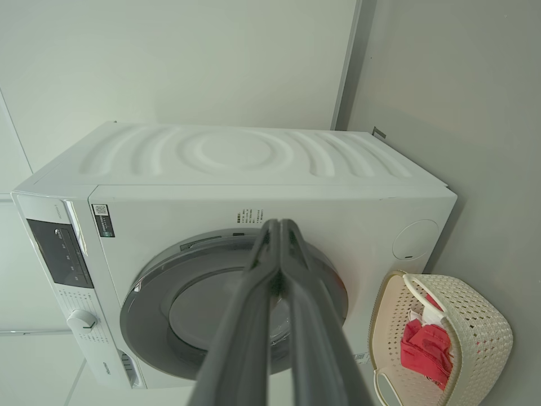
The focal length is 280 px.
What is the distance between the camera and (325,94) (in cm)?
80.3

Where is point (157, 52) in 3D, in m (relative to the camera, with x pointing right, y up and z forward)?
(-0.277, 0.368, 0.694)

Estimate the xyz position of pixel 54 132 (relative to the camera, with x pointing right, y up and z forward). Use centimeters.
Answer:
(-59.7, 19.6, 75.9)

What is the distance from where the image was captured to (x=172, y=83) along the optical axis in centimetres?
73.3

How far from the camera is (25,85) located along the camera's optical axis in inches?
27.29

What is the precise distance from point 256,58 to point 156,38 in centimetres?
24.3

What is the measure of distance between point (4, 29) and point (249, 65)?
57.5 centimetres

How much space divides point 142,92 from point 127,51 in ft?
0.32

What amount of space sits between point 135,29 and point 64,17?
15.7 cm

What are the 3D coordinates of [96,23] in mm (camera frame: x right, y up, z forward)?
(-403, 414, 650)

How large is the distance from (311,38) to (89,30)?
0.53 m

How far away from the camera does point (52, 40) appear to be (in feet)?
2.15

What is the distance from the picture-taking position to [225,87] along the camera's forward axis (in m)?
0.76

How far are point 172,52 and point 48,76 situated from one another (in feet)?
1.04

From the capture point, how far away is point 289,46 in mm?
735

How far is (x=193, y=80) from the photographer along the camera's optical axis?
0.74 metres

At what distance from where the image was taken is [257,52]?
726 mm

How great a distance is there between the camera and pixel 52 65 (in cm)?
68.0
